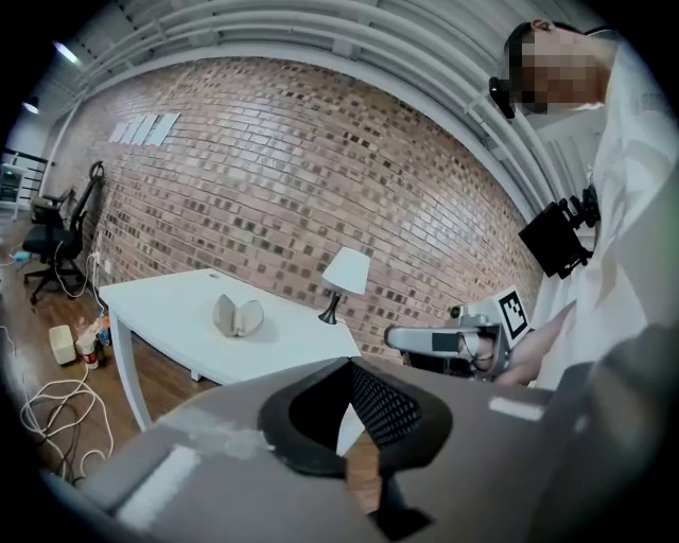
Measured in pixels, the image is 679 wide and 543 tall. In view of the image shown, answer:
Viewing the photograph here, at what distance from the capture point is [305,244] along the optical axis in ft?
2.68

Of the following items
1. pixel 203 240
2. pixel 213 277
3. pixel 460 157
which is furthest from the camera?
pixel 460 157

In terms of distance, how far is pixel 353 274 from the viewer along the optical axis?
68.9 centimetres

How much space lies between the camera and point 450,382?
0.06m

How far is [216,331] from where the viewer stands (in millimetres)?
346

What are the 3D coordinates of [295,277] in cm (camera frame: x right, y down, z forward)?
(-25.0, 2.2, 82.6)

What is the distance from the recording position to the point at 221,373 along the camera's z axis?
0.24 metres

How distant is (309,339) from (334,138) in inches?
41.80

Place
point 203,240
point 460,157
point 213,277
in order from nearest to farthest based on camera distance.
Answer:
point 213,277 → point 203,240 → point 460,157

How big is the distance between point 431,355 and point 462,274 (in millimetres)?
1181

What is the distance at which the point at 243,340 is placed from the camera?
371mm

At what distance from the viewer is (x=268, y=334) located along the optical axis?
1.505 ft

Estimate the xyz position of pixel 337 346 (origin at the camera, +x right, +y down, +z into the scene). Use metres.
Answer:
(-0.018, 0.278, 0.575)

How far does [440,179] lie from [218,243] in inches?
57.28

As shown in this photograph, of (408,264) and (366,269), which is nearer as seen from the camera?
(366,269)

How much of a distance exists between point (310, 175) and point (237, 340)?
83.3 cm

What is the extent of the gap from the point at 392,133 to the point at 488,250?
118.2 cm

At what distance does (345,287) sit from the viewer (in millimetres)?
675

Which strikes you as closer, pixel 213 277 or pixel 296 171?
pixel 213 277

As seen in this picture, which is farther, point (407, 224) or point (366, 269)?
point (407, 224)

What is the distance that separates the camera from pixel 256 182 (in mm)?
733

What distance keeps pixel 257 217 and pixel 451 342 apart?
0.91 meters

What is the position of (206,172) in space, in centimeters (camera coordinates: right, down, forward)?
(-78.8, -58.5, 66.5)
